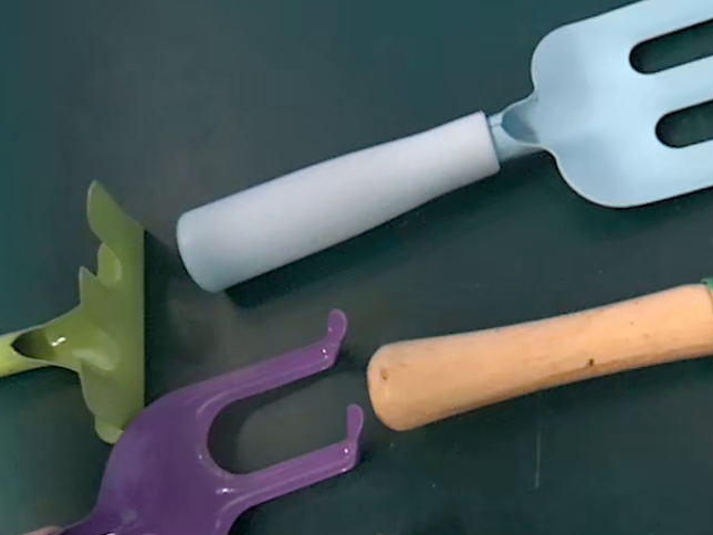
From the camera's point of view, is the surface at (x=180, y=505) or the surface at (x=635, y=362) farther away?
the surface at (x=180, y=505)
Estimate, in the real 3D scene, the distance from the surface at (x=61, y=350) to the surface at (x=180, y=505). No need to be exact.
0.07m
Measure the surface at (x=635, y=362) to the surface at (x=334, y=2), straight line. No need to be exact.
0.18m
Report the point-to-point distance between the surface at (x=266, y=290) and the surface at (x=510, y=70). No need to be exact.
0.11m
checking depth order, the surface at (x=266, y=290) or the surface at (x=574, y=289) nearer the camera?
the surface at (x=574, y=289)
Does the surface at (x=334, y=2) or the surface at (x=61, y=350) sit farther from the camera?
the surface at (x=334, y=2)
